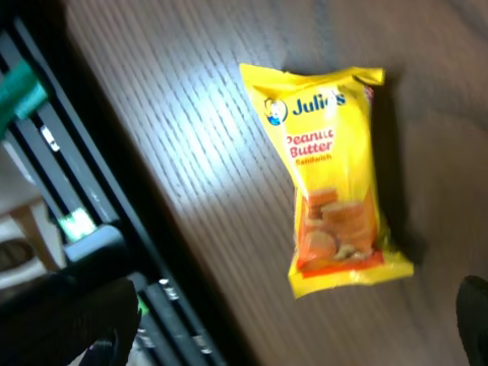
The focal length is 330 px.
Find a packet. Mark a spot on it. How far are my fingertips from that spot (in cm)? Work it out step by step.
Where the fingertips would meet: at (292, 302), depth ≈ 9.5 cm
Packet: at (312, 108), depth ≈ 14.6 cm
Forward = object depth − fingertip depth = 14.6 − 9.5 = 5.1 cm
Right of the fingertips ≈ 0.9 cm
Down from the fingertips ≈ -6.7 cm
Straight-line distance = √(forward² + right² + down²) = √(5.1² + 0.9² + (-6.7)²) = 8.5 cm
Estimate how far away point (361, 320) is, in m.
0.197
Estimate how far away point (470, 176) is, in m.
0.161
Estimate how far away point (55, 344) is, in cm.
6.3
